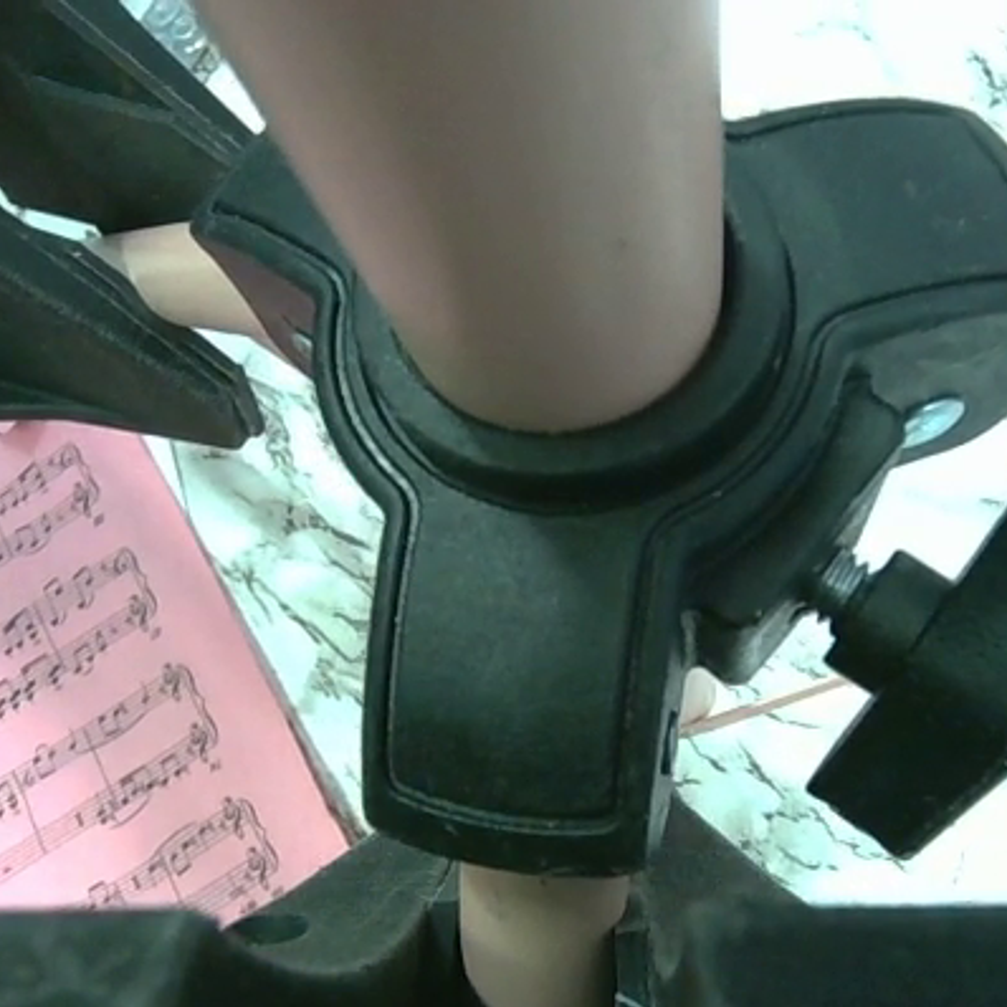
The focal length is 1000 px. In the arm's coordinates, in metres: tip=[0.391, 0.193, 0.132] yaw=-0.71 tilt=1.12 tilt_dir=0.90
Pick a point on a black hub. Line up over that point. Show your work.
Black hub: at (550, 583)
Going straight down, the gripper lands at: (568, 744)
Gap right in the image ≈ 0.010 m
Gap up in the image ≈ -0.001 m
Image right, in the arm's axes = (cos(yaw), sin(yaw)) = (cos(-0.71), sin(-0.71)) = (0.758, -0.652)
Image up, in the arm's axes = (-sin(yaw), cos(yaw)) = (0.652, 0.758)
Move = gap right · image right + gap up · image up = 0.010 · (0.758, -0.652) + (-0.001) · (0.652, 0.758) = (0.007, -0.007) m
Goal = tip + move = (0.391, 0.193) + (0.007, -0.007) = (0.398, 0.186) m
Distance to move = √(0.007² + (-0.007)²) = 0.010 m
Lined up before the move (within 0.02 m)? 0.010 < 0.02, so yes
